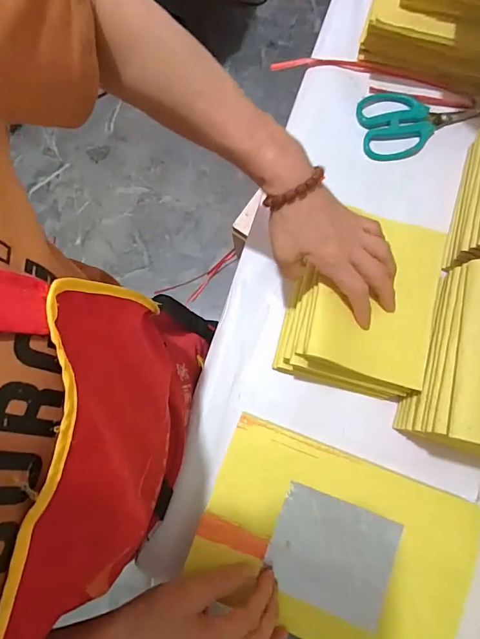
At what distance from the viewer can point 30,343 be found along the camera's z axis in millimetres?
170

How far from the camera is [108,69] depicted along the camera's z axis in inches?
11.29

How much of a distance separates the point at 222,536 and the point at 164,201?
4.202ft

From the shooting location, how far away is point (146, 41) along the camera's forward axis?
284mm

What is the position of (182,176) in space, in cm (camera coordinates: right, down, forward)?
(-21.2, -52.7, 149.7)

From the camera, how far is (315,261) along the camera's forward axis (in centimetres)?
34.2

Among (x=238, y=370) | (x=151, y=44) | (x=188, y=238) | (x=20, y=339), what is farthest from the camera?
(x=188, y=238)

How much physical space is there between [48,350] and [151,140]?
155.8cm

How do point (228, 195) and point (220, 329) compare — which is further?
point (228, 195)

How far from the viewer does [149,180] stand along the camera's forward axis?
4.790ft

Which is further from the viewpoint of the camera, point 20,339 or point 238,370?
point 238,370

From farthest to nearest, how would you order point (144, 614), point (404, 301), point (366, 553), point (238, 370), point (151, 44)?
point (238, 370)
point (404, 301)
point (366, 553)
point (144, 614)
point (151, 44)

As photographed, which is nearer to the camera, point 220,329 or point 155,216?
point 220,329

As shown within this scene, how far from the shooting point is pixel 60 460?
0.174 m

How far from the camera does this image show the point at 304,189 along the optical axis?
1.045 ft

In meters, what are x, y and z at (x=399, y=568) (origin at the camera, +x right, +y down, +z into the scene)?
(0.142, 0.223, 0.365)

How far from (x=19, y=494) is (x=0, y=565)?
0.090ft

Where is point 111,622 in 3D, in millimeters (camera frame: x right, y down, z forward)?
(-99, 236, 317)

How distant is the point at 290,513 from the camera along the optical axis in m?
0.367

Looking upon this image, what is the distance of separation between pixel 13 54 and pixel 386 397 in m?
0.393

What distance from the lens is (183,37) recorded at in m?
0.290

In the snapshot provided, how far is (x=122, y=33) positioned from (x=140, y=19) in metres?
0.015

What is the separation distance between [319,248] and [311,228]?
0.058 feet
